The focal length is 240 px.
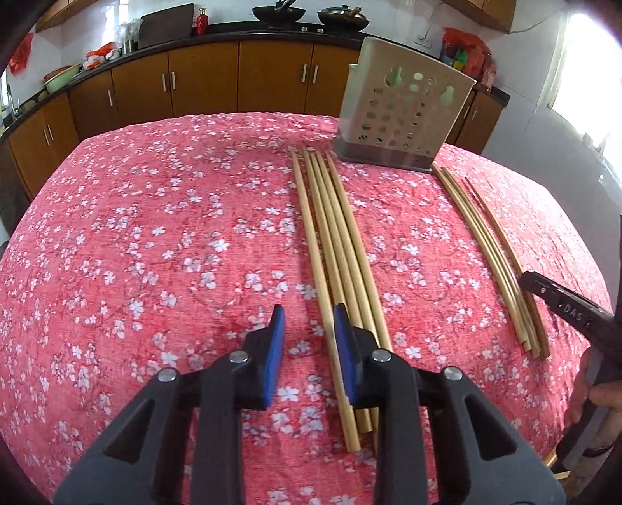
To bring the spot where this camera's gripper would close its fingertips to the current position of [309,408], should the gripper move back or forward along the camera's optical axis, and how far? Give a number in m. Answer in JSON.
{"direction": "back", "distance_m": 0.026}

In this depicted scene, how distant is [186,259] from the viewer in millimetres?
147

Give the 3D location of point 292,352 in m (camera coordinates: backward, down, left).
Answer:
(-0.123, 0.054, 0.009)

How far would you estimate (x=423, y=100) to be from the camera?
18.8 centimetres

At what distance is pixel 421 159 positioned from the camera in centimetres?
25.4

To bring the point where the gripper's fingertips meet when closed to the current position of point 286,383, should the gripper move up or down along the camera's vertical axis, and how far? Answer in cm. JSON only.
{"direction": "down", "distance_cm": 3.3}

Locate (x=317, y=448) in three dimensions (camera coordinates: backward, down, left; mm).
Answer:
(-91, 98, -3)

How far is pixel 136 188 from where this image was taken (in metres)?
0.183

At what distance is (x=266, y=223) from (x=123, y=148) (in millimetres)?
254

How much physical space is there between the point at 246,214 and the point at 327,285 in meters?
0.083

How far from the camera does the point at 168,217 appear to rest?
0.166 meters

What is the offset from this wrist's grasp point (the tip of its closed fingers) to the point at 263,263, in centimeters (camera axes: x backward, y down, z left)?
(-2.5, -2.8, 3.0)

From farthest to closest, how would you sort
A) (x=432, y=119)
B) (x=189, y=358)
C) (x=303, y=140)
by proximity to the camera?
(x=303, y=140) → (x=432, y=119) → (x=189, y=358)

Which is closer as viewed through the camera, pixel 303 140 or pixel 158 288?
pixel 158 288

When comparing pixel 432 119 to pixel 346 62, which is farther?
pixel 346 62

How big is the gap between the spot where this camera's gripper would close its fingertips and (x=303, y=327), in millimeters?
9

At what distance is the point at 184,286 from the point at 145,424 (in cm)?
10.0

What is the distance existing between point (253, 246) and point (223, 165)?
11.1cm

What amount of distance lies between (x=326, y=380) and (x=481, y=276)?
0.166m

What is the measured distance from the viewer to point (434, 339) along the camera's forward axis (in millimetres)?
136

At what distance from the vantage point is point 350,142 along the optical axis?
0.233 m

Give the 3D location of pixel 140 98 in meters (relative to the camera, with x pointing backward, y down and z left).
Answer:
(-0.849, -0.855, 0.929)

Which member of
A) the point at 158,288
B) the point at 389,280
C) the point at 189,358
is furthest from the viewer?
the point at 389,280

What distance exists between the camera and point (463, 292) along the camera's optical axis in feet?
0.532

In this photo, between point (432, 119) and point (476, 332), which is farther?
point (432, 119)

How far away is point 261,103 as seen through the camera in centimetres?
109.8

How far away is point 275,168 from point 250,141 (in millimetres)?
65
